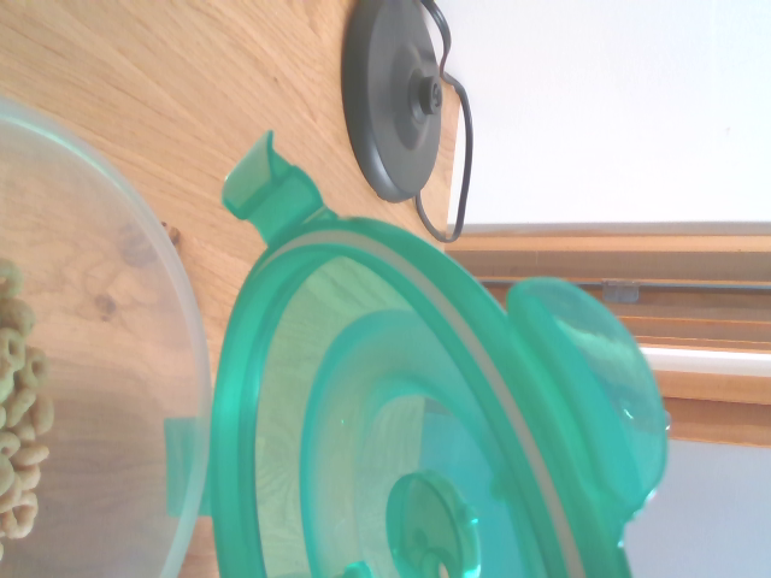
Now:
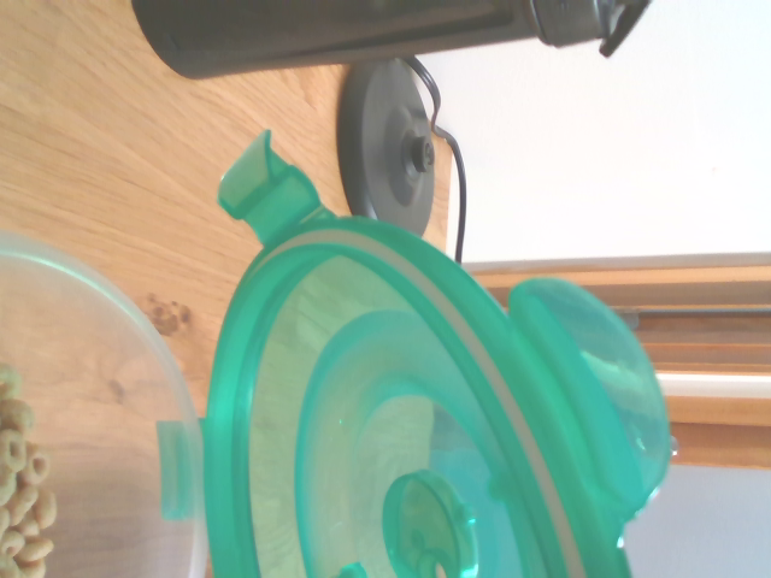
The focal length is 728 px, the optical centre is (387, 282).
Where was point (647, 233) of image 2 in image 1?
[655, 196]
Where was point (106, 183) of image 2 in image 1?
[94, 88]
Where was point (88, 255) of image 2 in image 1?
[73, 162]
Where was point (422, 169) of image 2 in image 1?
[429, 111]
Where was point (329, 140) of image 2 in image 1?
[333, 72]
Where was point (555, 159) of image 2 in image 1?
[566, 114]
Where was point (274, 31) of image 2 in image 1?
out of view
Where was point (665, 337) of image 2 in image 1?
[665, 312]
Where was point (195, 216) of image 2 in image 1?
[189, 134]
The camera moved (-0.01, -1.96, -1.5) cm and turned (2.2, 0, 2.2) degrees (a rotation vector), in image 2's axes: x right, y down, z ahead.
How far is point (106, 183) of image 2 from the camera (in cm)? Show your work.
Same point in image 1: (94, 88)
Lens distortion: small
Without the rotation = (94, 88) rotated by (-2.2, 0, -2.2) degrees = (90, 129)
Shift in y = 129 - 183 = -54 px
Pixels from centre = 129 - 282 = -153 px
Depth = (focal length * move down - pixels from centre * move ahead) / shift = (728 * (-1.96) - (-153) * (-1.5)) / (-54) = (-1426.88 - 229.5) / (-54) = -1656.38 / (-54) = 30.7 cm
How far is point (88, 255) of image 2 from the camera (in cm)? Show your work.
Same point in image 1: (73, 162)
Lens distortion: small
Without the rotation = (73, 162) rotated by (-2.2, 0, -2.2) degrees = (71, 203)
Shift in y = 203 - 255 = -52 px
Pixels from centre = 203 - 282 = -79 px
Depth = (focal length * move down - pixels from centre * move ahead) / shift = (728 * (-1.96) - (-79) * (-1.5)) / (-52) = (-1426.88 - 118.5) / (-52) = -1545.38 / (-52) = 29.7 cm
